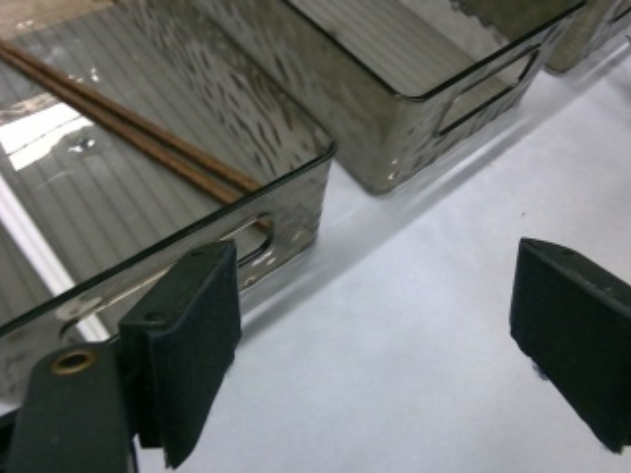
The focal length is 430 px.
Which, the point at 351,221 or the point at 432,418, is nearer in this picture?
the point at 432,418

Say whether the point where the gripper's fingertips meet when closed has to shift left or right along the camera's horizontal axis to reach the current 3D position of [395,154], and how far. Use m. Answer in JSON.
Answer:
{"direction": "right", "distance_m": 0.023}

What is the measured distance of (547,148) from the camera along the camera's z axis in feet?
0.914

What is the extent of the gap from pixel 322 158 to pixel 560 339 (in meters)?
0.108

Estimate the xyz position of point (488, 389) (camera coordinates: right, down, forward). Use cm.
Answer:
(8.3, 7.3, 19.9)

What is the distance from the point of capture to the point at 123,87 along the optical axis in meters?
0.276

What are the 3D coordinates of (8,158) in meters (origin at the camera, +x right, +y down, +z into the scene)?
(-0.168, -0.043, 0.244)

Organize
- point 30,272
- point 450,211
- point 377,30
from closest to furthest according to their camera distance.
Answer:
point 30,272 < point 450,211 < point 377,30

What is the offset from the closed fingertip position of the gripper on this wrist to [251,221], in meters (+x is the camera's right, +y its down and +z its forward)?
(-0.042, -0.012, 0.053)

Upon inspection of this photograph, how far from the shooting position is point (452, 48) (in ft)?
1.043

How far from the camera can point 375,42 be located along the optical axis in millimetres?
316

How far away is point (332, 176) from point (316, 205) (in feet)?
0.210

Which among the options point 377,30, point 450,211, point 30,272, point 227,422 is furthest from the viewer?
point 377,30

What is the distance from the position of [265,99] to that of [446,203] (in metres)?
0.122

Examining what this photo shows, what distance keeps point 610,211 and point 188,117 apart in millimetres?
270

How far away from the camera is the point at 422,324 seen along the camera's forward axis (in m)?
0.213

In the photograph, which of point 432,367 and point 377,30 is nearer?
point 432,367

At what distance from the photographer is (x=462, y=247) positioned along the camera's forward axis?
9.32 inches

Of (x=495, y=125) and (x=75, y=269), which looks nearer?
(x=75, y=269)

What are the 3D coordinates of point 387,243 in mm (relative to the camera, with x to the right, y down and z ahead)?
(40, 4, 235)

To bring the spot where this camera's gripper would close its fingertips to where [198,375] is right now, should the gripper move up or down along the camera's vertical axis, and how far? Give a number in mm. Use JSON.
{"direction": "down", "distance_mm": 18}

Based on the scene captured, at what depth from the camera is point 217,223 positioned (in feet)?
0.492

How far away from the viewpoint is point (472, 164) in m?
0.267

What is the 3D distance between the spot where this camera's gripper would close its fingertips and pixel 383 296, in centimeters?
11.2

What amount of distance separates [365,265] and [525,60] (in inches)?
6.28

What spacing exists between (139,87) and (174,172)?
7.4cm

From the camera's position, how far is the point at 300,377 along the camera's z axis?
19.7 centimetres
